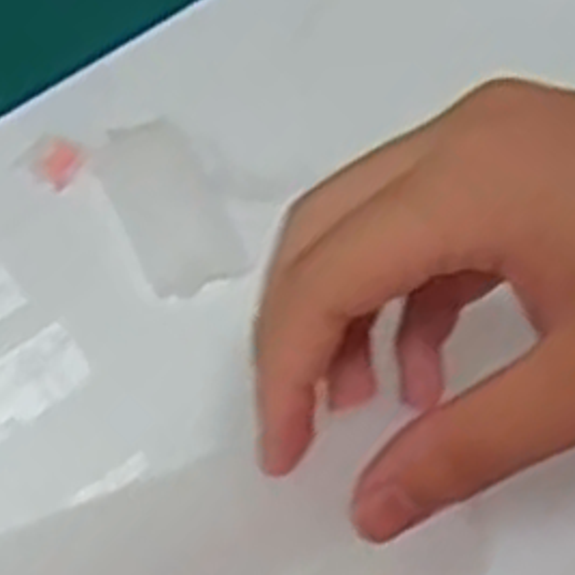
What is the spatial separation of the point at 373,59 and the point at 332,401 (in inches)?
6.90

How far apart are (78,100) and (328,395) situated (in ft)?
0.572

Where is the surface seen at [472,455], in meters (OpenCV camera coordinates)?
(0.038, 0.034, 0.286)

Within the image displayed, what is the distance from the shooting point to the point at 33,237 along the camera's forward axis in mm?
440

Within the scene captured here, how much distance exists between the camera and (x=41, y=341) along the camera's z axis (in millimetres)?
426

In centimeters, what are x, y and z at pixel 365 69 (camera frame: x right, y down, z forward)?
(2.6, -7.2, 46.9)

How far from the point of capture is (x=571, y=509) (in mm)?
375

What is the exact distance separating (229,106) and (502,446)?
0.209 m

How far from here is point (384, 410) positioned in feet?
1.071

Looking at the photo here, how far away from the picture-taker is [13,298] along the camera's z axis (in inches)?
17.04

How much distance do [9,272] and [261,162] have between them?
3.38 inches

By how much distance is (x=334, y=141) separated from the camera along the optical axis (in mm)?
456

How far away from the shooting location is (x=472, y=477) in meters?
0.287

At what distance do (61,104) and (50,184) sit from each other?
0.097 ft

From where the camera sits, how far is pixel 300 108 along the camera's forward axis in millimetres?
461

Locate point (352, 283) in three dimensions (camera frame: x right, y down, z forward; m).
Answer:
(0.013, -0.001, 0.283)

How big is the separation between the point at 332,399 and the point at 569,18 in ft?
0.670

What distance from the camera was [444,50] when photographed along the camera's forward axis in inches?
18.57
